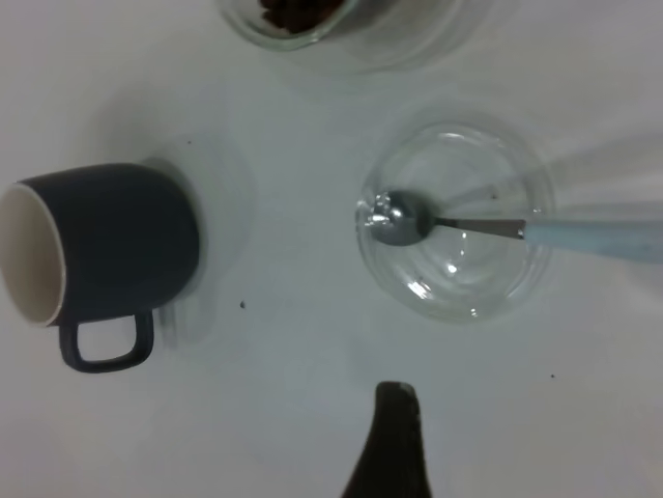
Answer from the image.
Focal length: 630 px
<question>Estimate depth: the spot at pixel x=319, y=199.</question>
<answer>About 322 mm.</answer>
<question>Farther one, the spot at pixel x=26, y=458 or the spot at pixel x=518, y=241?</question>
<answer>The spot at pixel x=26, y=458.</answer>
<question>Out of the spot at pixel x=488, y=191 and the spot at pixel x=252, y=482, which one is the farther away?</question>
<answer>The spot at pixel x=252, y=482.</answer>
